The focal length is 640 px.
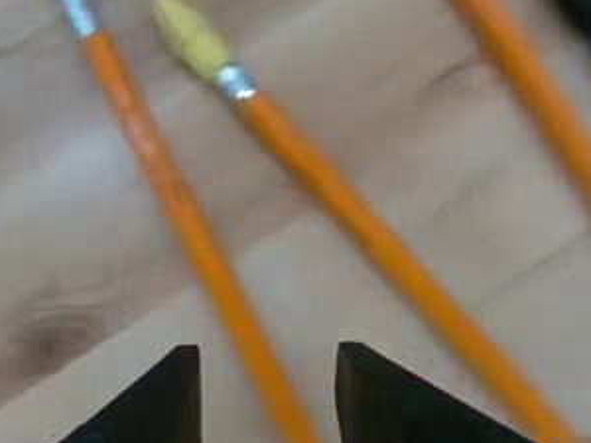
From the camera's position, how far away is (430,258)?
0.171 metres

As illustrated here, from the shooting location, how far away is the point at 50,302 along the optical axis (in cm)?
15.6

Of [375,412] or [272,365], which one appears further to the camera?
[272,365]

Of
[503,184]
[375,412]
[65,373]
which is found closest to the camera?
[375,412]

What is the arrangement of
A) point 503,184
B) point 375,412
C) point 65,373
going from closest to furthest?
point 375,412 → point 65,373 → point 503,184

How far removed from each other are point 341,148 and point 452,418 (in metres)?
0.102

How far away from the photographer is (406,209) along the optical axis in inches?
6.75

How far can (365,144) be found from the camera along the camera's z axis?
0.564ft

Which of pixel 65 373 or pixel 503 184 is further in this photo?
pixel 503 184

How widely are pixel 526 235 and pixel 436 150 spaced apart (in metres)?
0.032

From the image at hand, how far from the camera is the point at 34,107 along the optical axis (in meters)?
0.161

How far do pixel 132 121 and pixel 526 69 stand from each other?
0.103 meters

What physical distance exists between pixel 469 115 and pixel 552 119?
0.021 metres

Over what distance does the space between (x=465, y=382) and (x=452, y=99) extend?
7.4 centimetres

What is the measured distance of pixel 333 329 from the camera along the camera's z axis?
6.51 inches

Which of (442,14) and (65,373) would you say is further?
(442,14)

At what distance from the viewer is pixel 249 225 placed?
165mm

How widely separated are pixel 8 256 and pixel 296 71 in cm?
8.9

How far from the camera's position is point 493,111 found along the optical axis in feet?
0.584

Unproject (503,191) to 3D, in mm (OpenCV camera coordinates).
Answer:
(54, -7, 176)

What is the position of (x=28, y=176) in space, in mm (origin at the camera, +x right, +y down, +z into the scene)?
(-69, -12, 158)

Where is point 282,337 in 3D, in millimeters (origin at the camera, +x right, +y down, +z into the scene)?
(-4, 30, 163)

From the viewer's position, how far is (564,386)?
172 millimetres
